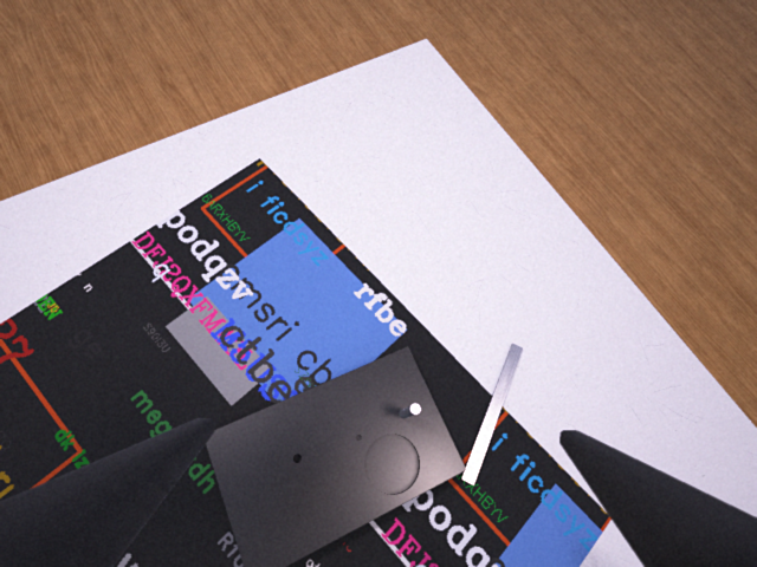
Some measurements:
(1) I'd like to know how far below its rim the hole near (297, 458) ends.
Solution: 11 mm
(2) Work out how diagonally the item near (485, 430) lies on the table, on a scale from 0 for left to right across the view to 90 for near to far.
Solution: 64 degrees
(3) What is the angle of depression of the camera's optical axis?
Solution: 68 degrees
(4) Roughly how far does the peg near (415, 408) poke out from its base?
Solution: 51 mm
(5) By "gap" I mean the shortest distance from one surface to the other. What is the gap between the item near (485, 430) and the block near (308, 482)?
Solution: 5 mm
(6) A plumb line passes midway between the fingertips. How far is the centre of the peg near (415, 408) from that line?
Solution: 55 mm
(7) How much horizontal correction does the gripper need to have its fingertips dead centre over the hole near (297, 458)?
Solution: 38 mm
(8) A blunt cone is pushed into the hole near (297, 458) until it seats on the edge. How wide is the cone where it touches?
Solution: 7 mm
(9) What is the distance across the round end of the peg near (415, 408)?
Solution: 7 mm
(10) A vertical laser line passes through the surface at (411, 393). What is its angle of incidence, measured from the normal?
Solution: 0 degrees
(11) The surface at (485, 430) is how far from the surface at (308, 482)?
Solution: 162 mm
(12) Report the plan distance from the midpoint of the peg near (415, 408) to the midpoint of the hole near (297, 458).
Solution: 93 mm
